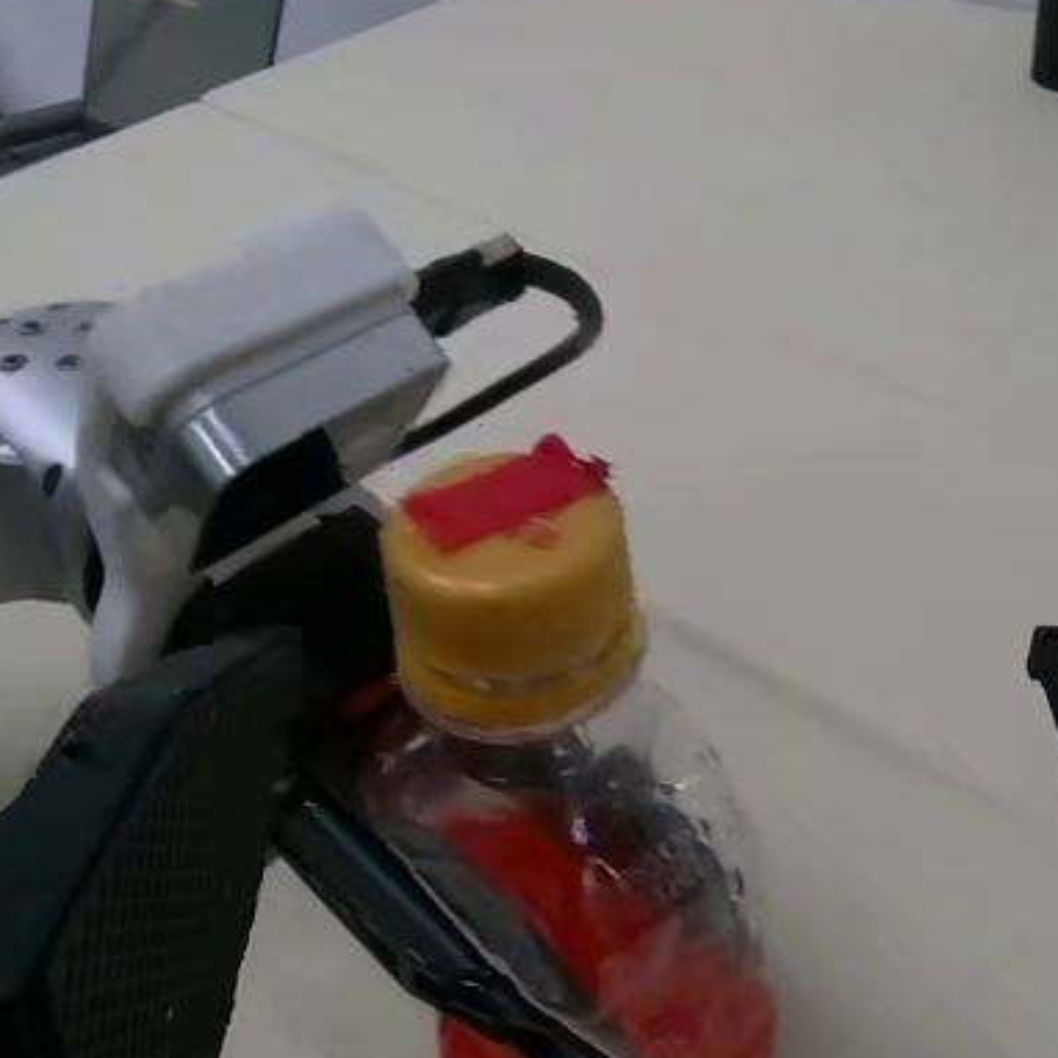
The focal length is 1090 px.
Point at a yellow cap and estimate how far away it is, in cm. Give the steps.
Position in the image: (516, 627)
Opposite edges: (395, 625), (632, 602)
Size in pixels = √((632 - 395)² + (625 - 602)²) = 238 px
Actual size ≈ 2.9 cm
Distance = focal length · actual size / size in pixels = 1090 · 2.9 / 238 = 13.3 cm
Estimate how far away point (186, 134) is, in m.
0.705
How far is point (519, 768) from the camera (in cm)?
14.3
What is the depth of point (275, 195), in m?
0.617
